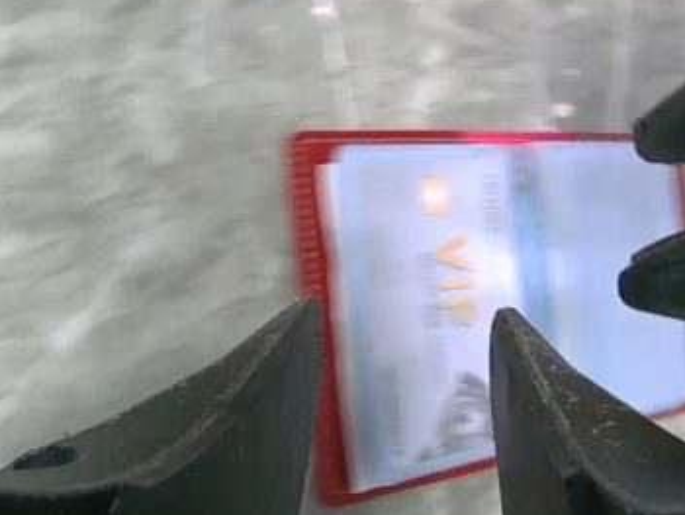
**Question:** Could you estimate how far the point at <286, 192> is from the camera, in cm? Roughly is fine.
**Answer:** 22 centimeters

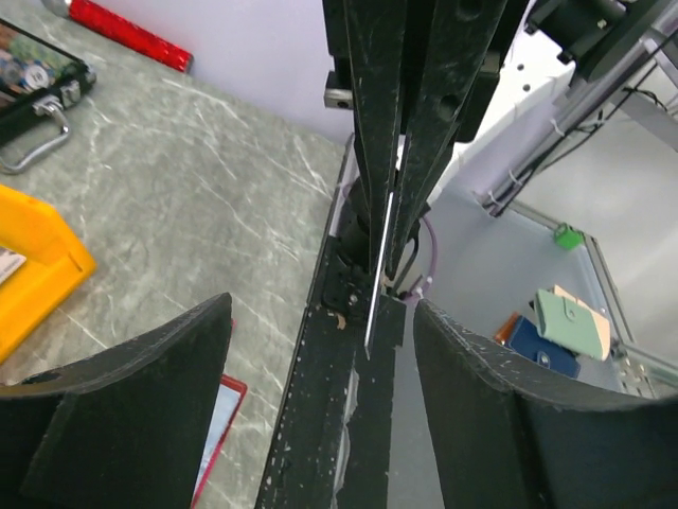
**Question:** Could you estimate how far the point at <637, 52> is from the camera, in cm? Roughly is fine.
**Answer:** 54 centimeters

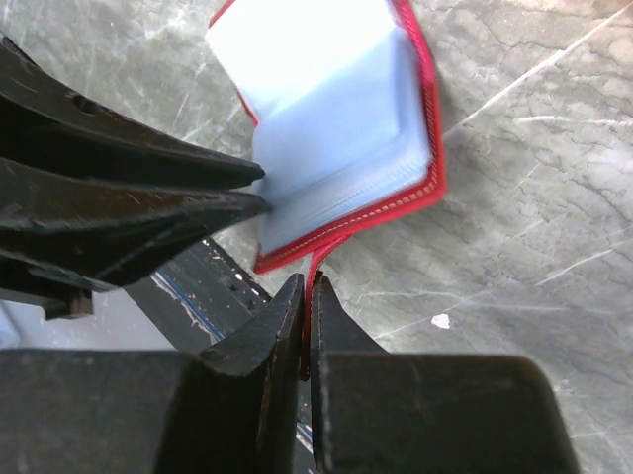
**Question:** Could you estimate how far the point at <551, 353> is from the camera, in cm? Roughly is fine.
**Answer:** 17 centimeters

